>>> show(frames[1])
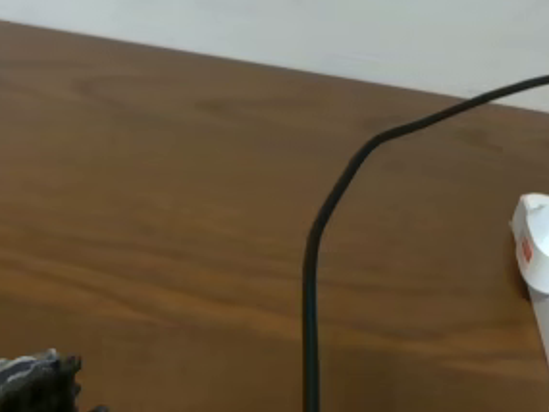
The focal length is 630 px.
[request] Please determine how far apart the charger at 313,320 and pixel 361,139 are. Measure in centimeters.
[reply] 20.9
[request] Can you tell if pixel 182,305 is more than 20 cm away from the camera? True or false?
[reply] True.
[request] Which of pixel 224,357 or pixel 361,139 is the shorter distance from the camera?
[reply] pixel 224,357
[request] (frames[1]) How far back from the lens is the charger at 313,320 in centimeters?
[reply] 33.1
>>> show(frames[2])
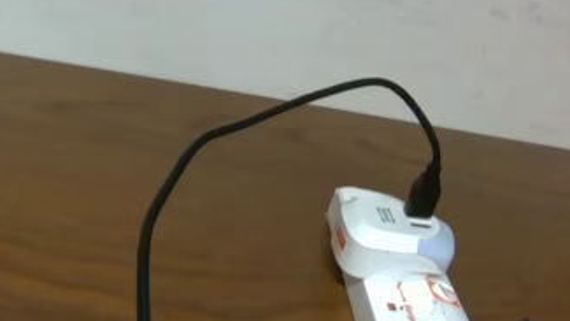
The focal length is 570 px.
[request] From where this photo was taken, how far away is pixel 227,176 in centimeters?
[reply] 46.0
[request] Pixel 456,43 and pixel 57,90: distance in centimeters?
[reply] 41.2
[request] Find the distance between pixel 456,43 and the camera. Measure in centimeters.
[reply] 62.6
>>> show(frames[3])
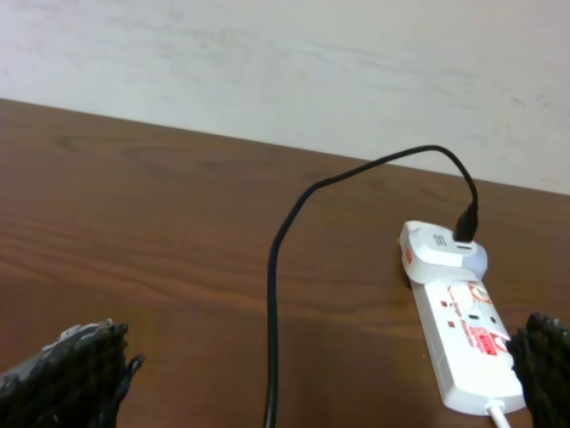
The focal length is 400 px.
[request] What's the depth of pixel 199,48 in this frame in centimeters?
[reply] 56.0
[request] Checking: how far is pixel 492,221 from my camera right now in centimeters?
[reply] 50.9
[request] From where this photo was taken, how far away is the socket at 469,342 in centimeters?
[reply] 28.5
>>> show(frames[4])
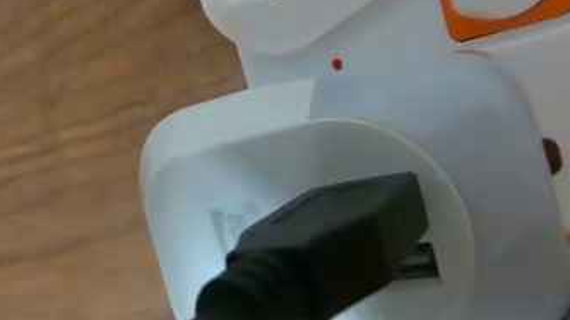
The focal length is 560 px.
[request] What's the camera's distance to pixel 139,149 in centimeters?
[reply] 16.5
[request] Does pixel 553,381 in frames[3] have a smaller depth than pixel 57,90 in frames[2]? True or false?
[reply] True.
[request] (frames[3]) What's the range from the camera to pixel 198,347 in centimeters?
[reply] 28.4
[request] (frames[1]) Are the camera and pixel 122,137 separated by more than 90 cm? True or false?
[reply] False.
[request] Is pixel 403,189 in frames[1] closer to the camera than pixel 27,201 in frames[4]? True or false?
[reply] False.
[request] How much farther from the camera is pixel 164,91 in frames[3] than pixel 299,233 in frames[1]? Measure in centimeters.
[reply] 20.5
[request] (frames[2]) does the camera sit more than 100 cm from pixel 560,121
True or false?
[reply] False.
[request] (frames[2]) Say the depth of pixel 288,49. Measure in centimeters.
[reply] 60.9
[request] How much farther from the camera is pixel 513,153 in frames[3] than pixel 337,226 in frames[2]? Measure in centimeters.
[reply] 21.5
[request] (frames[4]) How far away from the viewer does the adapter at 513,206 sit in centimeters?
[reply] 7.6
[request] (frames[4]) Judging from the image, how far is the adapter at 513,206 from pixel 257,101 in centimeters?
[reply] 3.9
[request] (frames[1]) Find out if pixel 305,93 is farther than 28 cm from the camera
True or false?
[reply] True.
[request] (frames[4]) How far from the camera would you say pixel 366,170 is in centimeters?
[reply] 7.8
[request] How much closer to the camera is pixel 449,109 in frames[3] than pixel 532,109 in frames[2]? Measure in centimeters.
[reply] 10.9
